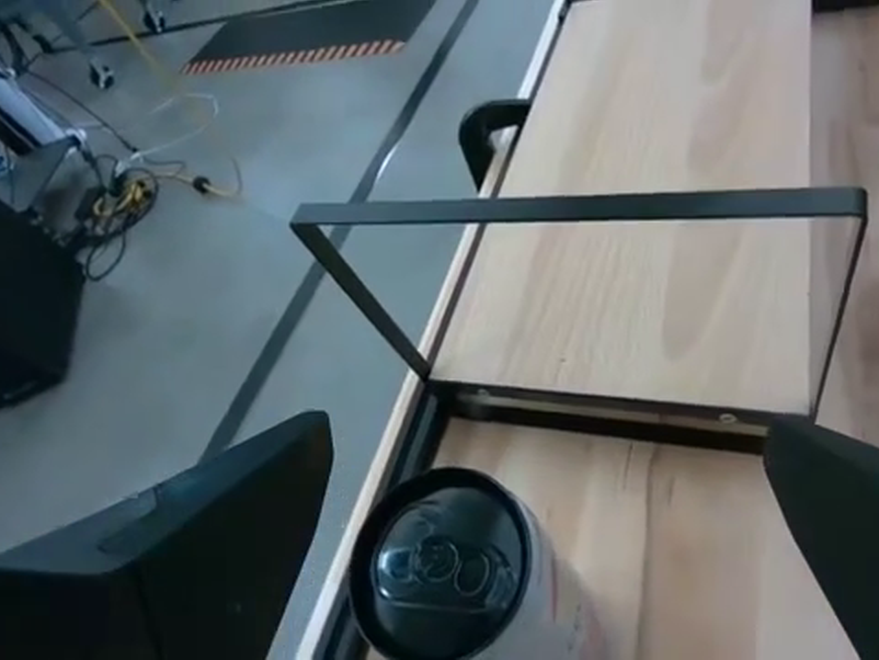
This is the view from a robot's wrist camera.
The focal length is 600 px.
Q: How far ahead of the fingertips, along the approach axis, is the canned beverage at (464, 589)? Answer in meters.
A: 0.030 m
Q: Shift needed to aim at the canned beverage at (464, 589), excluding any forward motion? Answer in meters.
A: left by 0.019 m / down by 0.064 m
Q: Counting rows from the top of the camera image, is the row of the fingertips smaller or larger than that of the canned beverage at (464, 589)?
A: smaller
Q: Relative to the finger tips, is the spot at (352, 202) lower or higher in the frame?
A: higher
